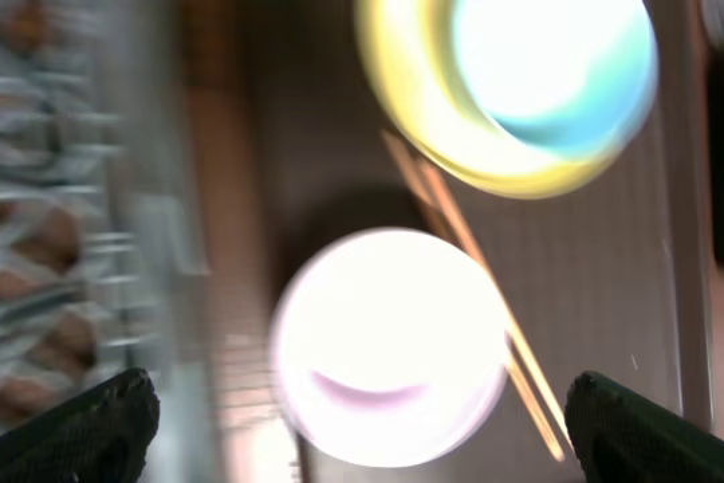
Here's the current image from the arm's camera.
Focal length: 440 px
Distance and direction, both horizontal and vertical, from the gripper's aim to the light blue bowl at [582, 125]? Report lengths in cm.
Move the gripper 13.6 centimetres right and 2.1 centimetres up.
How far is it, along the gripper's heading, from the fingertips to the light blue bowl? Report lengths in cm.
19.5 centimetres more.
